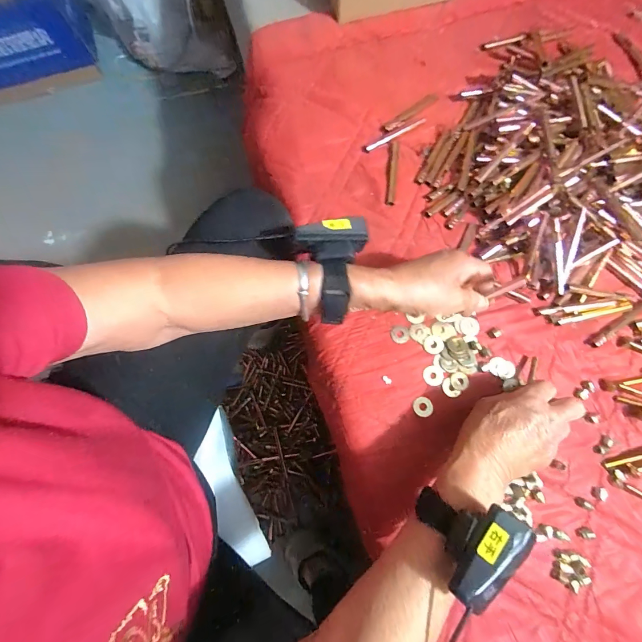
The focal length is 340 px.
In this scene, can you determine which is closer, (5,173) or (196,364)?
(196,364)

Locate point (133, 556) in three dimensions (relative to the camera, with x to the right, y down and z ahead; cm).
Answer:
(-12.8, 16.2, 23.7)

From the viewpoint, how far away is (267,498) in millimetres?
740

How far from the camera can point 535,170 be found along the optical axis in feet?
1.36

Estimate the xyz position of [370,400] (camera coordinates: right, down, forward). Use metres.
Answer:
(0.056, 0.089, 0.384)

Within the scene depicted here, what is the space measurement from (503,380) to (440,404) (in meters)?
0.08

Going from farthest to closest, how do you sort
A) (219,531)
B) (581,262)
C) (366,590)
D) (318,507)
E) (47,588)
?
(318,507)
(219,531)
(581,262)
(366,590)
(47,588)

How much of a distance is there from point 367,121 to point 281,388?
0.53 meters

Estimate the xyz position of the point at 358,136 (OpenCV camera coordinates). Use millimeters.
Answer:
(50, -242, 447)

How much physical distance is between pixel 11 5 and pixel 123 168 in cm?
38.0

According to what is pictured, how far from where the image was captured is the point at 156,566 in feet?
0.85

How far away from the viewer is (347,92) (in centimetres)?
45.8

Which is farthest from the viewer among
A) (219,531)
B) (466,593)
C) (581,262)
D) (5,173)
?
(5,173)

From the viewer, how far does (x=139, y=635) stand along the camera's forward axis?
23.2 cm

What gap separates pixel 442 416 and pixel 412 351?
79 mm

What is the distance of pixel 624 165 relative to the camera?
15.98 inches

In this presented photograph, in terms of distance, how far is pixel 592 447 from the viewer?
386 mm

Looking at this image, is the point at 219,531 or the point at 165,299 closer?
the point at 165,299

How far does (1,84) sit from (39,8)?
233mm

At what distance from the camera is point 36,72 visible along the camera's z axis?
2.871 ft

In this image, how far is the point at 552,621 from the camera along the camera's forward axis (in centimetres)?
35.0

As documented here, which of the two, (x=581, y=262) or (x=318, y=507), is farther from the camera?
(x=318, y=507)

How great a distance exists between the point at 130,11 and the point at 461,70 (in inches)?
31.97
